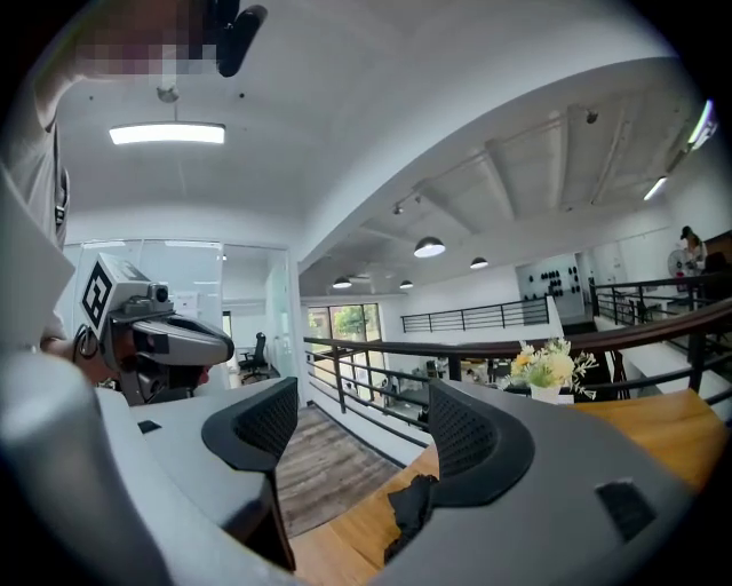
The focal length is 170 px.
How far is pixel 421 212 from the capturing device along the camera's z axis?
3.829 meters

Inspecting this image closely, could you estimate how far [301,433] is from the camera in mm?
1502

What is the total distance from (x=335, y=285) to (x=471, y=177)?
13.636 ft

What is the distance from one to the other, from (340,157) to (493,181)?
10.974 feet

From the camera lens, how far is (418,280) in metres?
6.867

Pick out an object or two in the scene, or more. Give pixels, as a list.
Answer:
- umbrella [410, 509]

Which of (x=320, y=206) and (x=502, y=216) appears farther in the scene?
(x=502, y=216)

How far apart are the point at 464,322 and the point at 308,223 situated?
6.197m

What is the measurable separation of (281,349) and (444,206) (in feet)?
15.203

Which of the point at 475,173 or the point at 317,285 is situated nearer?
the point at 475,173

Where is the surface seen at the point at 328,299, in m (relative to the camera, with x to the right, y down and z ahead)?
(-1.194, 0.201, 5.476)

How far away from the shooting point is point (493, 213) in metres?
3.969

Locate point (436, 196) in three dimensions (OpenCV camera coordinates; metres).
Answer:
(1.565, -2.154, 3.393)

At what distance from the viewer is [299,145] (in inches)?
71.05

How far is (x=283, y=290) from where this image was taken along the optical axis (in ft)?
8.179

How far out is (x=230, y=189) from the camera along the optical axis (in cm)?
201.0

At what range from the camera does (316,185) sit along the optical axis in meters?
2.210

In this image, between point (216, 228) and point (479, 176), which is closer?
point (216, 228)
